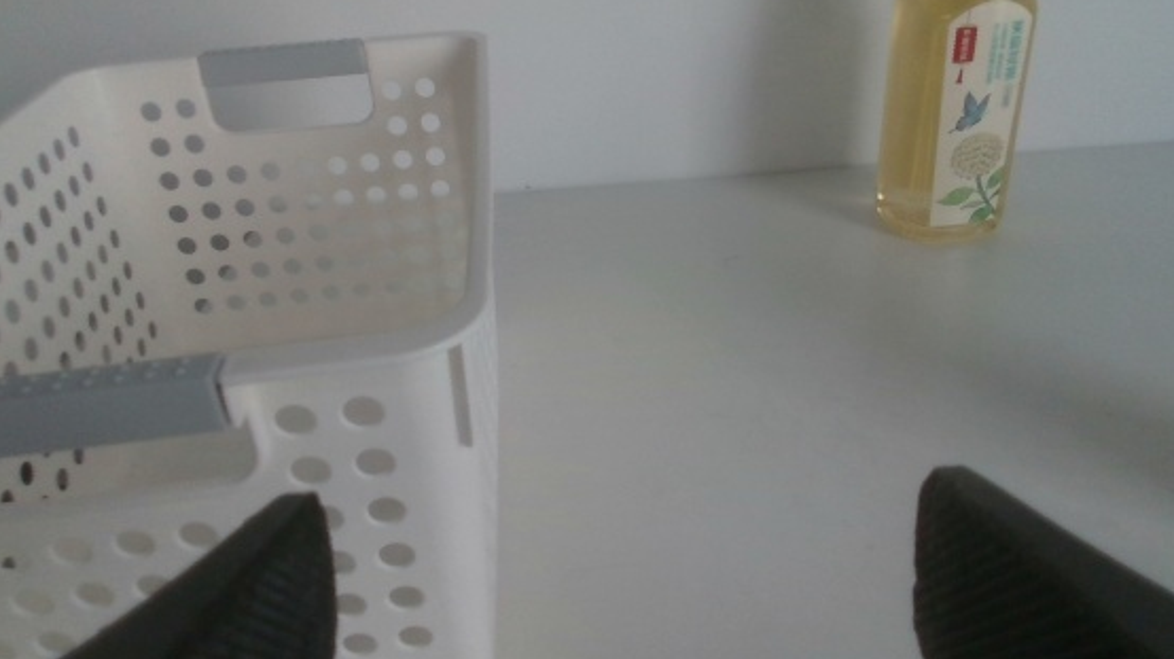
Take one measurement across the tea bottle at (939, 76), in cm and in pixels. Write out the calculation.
True size ≈ 6.6 cm
Opposite edges: (889, 71), (1023, 86)
Size in pixels = √((1023 − 889)² + (86 − 71)²) = 135 px
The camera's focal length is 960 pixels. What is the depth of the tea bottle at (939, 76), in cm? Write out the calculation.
Depth = focal length × true size / size in pixels = 960 × 6.6 / 135 = 46.9 cm
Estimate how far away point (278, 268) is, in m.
0.458
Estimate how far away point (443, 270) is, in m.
0.463
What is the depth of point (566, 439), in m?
0.401
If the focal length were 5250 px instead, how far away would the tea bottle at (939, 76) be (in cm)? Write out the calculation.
Depth = focal length × true size / size in pixels = 5250 × 6.6 / 135 = 256.7 cm
